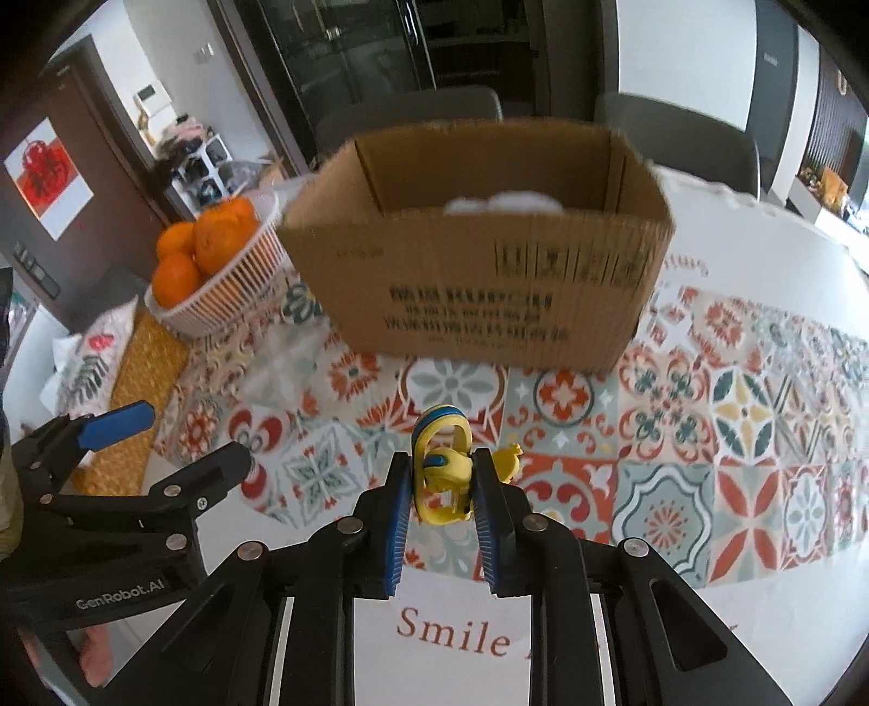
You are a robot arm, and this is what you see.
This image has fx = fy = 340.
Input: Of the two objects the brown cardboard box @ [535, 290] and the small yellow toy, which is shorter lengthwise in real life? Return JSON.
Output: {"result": "small yellow toy"}
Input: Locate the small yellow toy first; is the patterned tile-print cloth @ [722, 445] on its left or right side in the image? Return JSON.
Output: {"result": "right"}
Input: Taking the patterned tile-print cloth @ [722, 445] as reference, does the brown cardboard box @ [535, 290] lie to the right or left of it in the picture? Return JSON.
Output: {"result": "left"}
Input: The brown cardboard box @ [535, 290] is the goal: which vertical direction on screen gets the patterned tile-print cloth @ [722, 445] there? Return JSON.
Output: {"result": "up"}
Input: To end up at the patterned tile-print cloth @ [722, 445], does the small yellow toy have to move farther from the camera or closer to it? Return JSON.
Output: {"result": "farther"}
